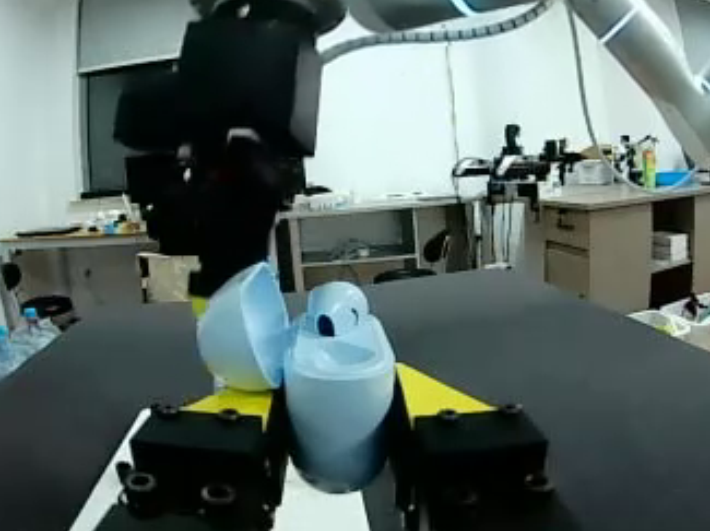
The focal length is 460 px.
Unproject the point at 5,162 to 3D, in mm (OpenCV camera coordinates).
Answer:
(-2134, -541, 2166)

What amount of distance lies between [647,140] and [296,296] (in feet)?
8.007

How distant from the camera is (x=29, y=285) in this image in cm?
257.0

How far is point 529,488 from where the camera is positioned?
0.074m

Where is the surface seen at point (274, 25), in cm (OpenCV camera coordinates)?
(-4.0, -11.9, 20.5)

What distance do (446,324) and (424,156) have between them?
2.528 meters

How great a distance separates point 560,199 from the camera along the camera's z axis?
6.053 ft

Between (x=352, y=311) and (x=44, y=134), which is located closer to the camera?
(x=352, y=311)

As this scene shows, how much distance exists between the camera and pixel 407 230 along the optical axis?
280.4 centimetres

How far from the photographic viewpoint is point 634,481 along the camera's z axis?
206 millimetres

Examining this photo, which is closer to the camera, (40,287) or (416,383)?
(416,383)

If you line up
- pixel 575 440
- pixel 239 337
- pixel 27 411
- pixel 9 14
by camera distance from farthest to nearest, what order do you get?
pixel 9 14
pixel 27 411
pixel 575 440
pixel 239 337

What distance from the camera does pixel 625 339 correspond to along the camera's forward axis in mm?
394

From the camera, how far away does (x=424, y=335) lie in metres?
0.497

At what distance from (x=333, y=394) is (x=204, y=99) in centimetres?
16.5

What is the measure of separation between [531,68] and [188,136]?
10.448 ft

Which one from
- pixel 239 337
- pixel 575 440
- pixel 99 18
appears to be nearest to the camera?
pixel 239 337

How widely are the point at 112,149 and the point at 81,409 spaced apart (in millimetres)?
3074

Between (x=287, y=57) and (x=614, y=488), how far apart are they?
0.291 m

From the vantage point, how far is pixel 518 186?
2113 mm

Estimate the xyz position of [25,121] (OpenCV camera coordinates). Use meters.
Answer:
(-2.175, -0.866, 2.348)

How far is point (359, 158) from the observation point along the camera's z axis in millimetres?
2874

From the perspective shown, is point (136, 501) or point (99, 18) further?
point (99, 18)
